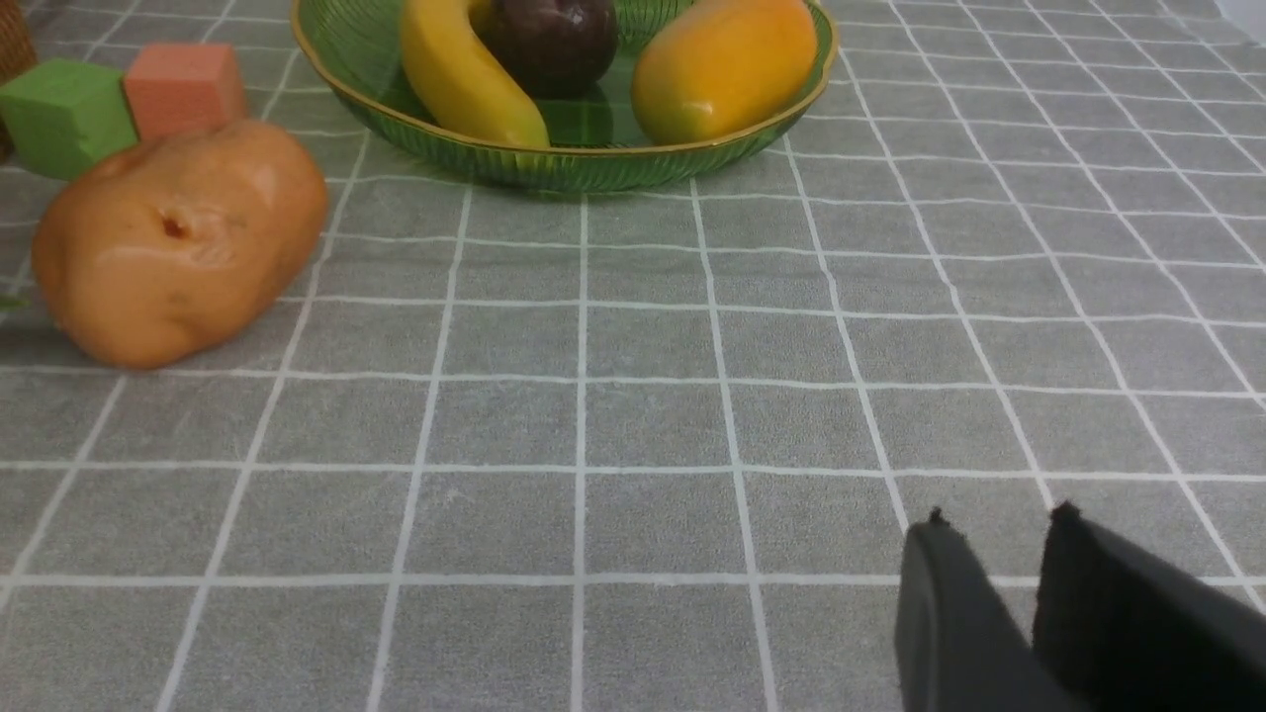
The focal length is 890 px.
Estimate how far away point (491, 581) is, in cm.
24.6
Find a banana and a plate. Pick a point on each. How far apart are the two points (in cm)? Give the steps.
Banana: pixel (472, 97), depth ≈ 37.7 cm
Plate: pixel (604, 159), depth ≈ 35.5 cm
Gap in the image plane ≈ 6.4 cm
Depth gap = 37.7 - 35.5 = 2.2 cm
Distance = sqrt(gap in the image plane^2 + depth gap^2) = sqrt(6.4^2 + 2.2^2) = 6.8 cm
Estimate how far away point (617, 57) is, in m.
0.48
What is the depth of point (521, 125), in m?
0.37
